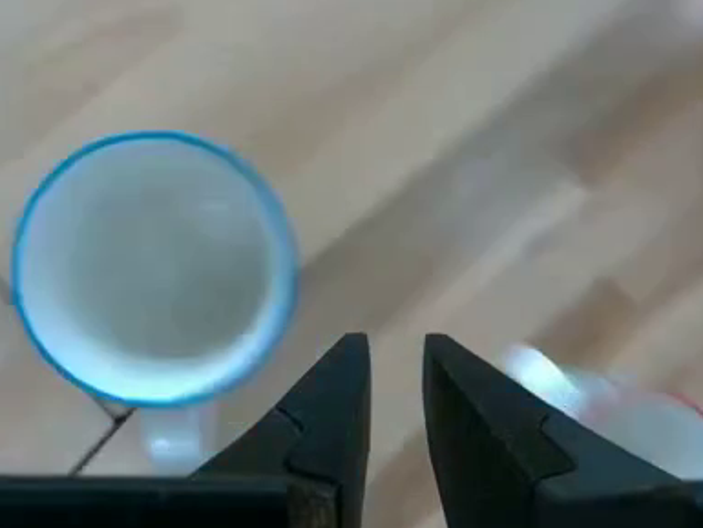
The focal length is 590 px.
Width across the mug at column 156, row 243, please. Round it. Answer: 9 cm.
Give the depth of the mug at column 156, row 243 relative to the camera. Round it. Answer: 20 cm.
